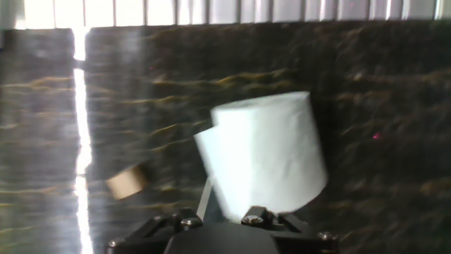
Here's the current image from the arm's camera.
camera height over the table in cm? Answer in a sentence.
It's 42.1 centimeters up.
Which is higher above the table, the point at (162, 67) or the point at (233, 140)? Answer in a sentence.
The point at (233, 140) is higher.
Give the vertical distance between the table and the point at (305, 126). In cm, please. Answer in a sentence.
Its height is 6.3 centimeters.
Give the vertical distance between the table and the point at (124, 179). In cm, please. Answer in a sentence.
It's 3.0 centimeters up.
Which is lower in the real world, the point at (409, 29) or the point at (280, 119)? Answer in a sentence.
The point at (409, 29) is lower.
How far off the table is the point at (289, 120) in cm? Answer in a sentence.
Its height is 7.6 centimeters.
